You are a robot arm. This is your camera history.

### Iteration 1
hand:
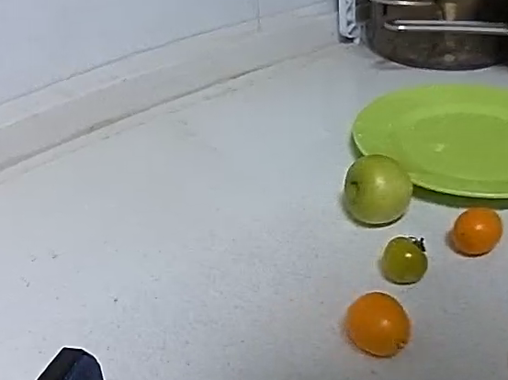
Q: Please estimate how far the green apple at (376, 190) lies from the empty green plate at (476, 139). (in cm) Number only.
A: 16.8
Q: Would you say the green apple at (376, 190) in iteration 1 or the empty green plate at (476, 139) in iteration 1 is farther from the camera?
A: empty green plate

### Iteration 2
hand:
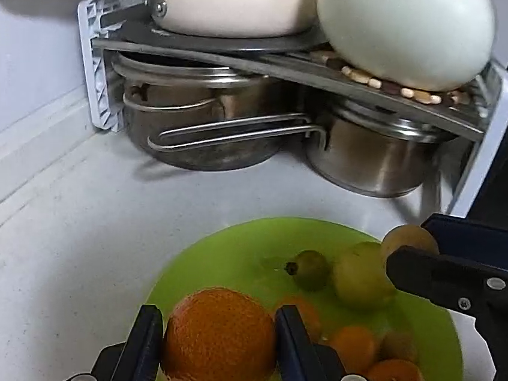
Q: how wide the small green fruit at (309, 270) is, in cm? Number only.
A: 2.8
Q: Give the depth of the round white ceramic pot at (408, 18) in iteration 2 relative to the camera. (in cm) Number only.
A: 19.9
